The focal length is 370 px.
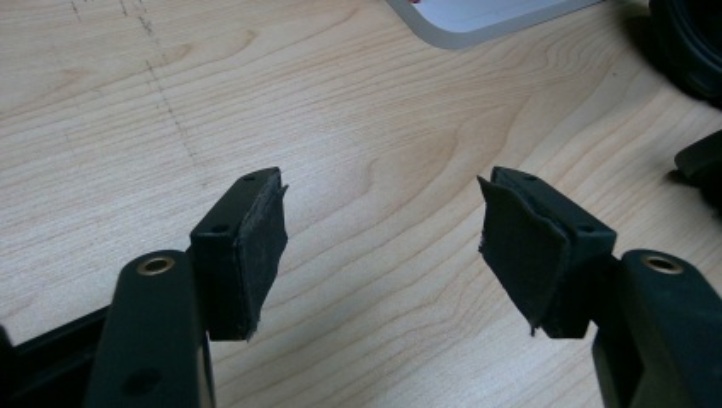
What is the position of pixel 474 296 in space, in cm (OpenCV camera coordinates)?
(4.6, 3.8, 14.8)

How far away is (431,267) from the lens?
0.493 feet

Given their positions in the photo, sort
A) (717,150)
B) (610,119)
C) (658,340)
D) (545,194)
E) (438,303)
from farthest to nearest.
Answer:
1. (610,119)
2. (717,150)
3. (438,303)
4. (545,194)
5. (658,340)

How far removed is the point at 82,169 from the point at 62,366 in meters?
0.105

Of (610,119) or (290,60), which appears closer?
(290,60)

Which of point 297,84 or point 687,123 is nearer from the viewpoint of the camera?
point 297,84

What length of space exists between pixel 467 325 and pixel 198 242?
0.109 m

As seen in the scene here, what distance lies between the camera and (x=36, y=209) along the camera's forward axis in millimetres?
131

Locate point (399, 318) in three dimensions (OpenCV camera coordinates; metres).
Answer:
(0.015, 0.043, 0.138)

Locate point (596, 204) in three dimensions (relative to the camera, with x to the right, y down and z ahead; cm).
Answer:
(11.9, 0.1, 18.3)

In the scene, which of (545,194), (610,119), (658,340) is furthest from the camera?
(610,119)

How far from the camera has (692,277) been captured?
0.065m

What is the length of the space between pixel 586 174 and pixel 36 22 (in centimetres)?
27.6

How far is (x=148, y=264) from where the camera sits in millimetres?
73

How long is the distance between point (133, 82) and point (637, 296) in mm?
193

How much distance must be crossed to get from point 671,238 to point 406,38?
0.175 m

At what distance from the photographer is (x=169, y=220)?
0.139 meters

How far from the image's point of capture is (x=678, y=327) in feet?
0.180

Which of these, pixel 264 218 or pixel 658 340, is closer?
pixel 658 340

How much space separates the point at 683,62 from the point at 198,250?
0.304 meters

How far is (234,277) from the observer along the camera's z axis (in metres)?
0.075

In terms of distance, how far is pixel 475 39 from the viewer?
0.724 ft

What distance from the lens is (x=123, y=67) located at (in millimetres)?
167
